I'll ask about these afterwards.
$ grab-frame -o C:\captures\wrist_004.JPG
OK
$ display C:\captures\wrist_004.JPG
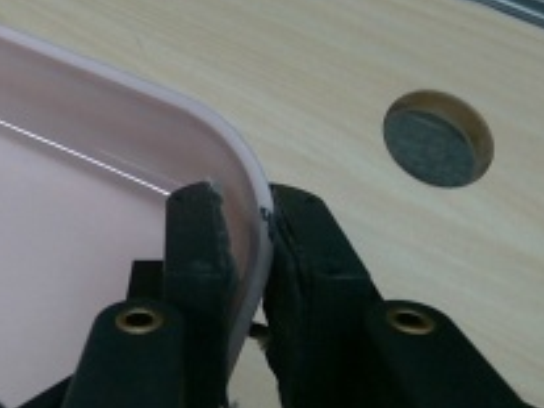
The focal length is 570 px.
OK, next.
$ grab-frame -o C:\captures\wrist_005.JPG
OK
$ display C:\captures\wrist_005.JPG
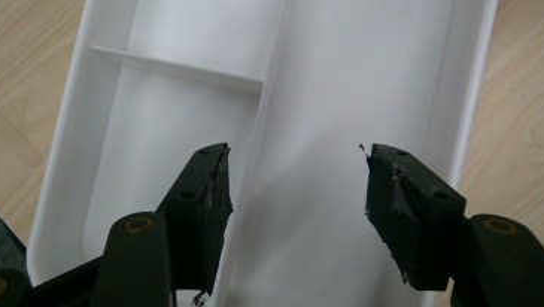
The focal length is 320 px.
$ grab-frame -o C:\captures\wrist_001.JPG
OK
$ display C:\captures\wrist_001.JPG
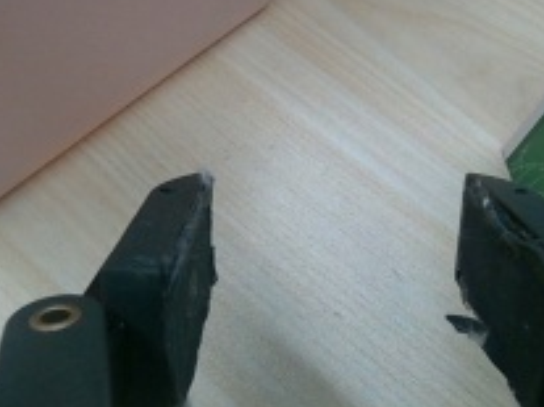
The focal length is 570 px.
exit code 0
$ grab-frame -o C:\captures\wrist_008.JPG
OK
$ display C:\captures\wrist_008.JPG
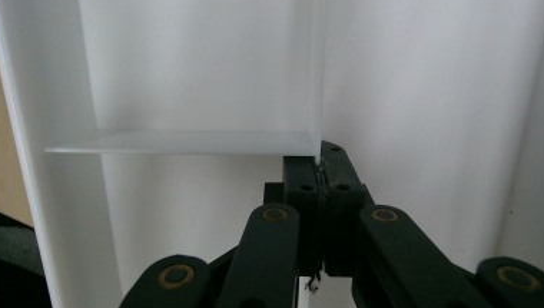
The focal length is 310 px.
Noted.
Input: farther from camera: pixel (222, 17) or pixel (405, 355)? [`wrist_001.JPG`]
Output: Pixel (222, 17).
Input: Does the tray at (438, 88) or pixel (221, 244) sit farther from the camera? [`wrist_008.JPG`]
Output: Pixel (221, 244).
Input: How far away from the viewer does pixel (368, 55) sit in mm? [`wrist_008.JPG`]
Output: 149 millimeters.
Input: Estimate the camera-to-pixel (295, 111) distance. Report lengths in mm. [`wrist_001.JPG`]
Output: 174 millimeters.
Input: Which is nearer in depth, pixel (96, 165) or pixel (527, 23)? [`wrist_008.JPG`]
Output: Pixel (527, 23).
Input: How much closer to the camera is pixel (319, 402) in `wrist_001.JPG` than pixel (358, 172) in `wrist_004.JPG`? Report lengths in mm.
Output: 120 millimeters.
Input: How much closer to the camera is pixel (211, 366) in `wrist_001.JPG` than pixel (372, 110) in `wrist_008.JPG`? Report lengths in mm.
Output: 23 millimeters.
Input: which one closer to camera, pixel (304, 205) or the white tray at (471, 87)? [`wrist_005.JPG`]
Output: The white tray at (471, 87).
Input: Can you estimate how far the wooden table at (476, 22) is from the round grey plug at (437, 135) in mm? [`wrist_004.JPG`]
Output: 67 millimeters.
